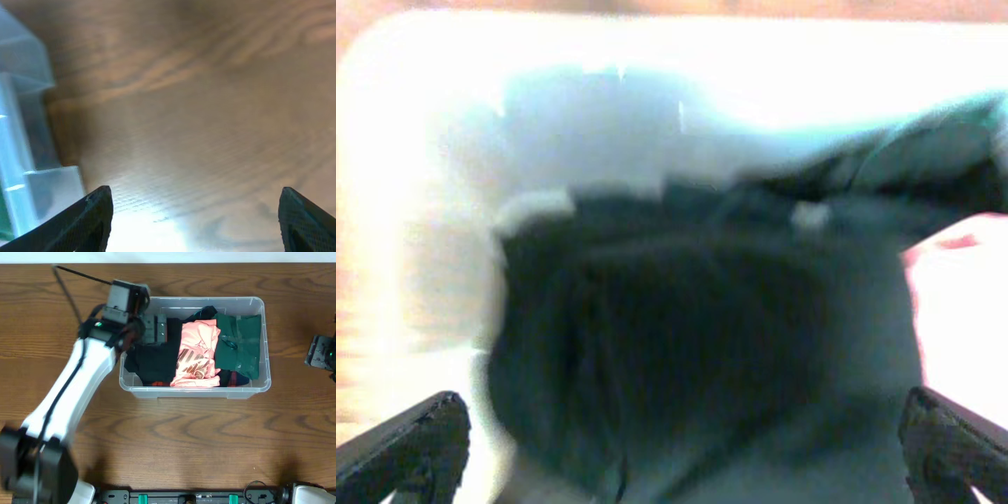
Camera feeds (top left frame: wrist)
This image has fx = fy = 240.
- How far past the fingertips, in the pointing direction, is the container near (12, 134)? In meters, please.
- About 0.079 m along the axis.
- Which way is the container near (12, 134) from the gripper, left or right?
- Hmm, left.
